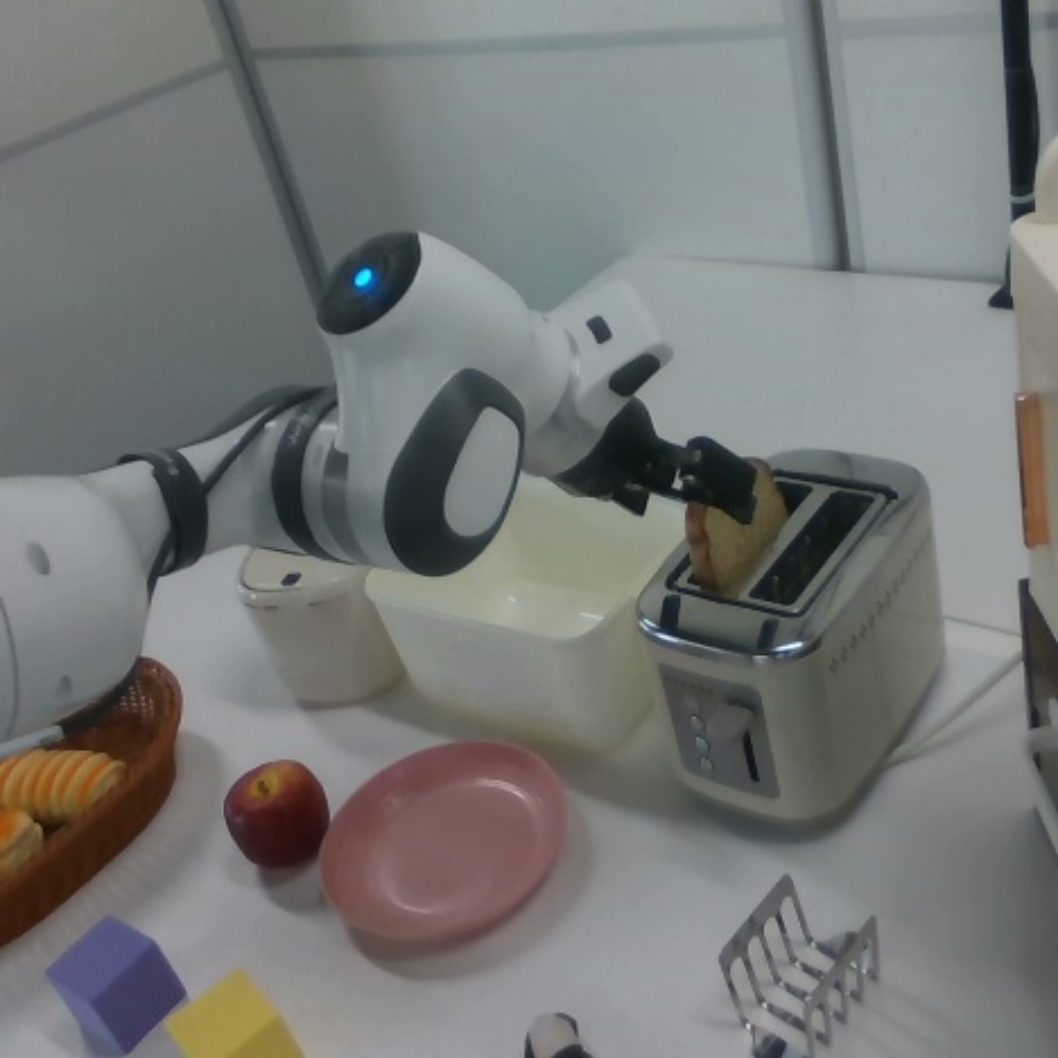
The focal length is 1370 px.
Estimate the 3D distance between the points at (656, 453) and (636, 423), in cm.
2.8
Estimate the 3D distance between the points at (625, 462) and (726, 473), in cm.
7.1
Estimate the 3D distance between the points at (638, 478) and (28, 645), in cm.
45.1
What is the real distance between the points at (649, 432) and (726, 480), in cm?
5.9
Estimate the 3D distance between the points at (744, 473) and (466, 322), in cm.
25.4
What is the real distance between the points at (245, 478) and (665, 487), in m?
0.28
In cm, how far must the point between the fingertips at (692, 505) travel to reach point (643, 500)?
4.3
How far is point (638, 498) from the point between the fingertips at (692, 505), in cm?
4.4
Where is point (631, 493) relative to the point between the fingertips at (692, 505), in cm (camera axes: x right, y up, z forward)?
-4.3, 0.8, 1.4
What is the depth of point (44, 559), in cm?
54.8
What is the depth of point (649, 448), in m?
0.87
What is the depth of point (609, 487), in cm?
87.2
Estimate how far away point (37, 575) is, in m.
0.54
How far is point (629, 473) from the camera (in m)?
0.87
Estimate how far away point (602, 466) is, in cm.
85.4
